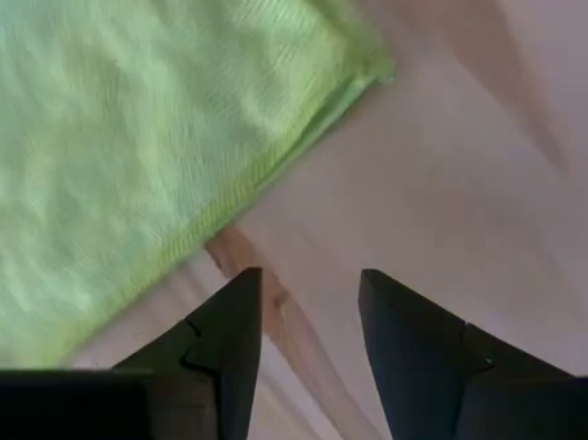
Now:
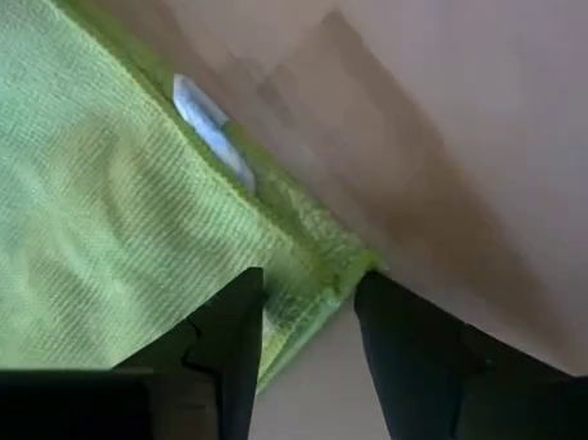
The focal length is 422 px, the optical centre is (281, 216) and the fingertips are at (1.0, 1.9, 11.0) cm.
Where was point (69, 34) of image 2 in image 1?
out of view
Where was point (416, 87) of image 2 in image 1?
out of view
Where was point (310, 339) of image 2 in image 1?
[337, 119]
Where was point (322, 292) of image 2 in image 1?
[350, 73]
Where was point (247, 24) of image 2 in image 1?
out of view
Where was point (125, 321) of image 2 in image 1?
[165, 105]
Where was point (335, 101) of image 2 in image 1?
out of view
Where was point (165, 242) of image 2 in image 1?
[209, 27]
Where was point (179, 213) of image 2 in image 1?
out of view
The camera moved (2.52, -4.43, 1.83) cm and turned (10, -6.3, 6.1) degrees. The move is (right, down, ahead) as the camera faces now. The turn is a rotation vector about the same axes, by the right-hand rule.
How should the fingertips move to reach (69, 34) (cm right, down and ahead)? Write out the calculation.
Same point in image 1: out of view, so can't triangulate
Estimated depth ~ 13.2 cm
Right of the camera = (x - centre x) * depth / focal length = (69 - 281) * 13.2 / 422 = -6.6 cm
Down from the camera = (y - centre y) * depth / focal length = (34 - 216) * 13.2 / 422 = -5.7 cm
Offset = (right, down, depth) - fingertips = (-6.6, -5.7, 13.2) - (1.0, 1.9, 11.0) = (-7.6, -7.6, 2.2) cm
Is that point where the fingertips would close? no
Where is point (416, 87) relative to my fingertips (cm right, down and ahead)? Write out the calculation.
Same point in image 1: out of view, so can't triangulate
Estimated depth ~ 10.3 cm
Right of the camera = (x - centre x) * depth / focal length = (416 - 281) * 10.3 / 422 = 3.3 cm
Down from the camera = (y - centre y) * depth / focal length = (87 - 216) * 10.3 / 422 = -3.1 cm
Offset = (right, down, depth) - fingertips = (3.3, -3.1, 10.3) - (1.0, 1.9, 11.0) = (2.3, -5.0, -0.7) cm
Is that point where the fingertips would close? no
